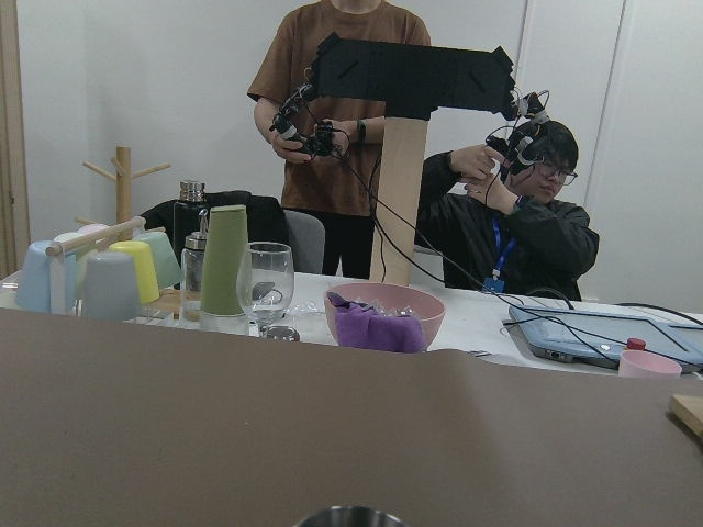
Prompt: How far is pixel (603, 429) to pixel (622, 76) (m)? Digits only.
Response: 2.344

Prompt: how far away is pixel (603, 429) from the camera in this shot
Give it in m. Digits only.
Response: 0.470

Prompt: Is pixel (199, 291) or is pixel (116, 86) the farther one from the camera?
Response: pixel (116, 86)

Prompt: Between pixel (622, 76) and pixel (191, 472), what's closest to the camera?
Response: pixel (191, 472)

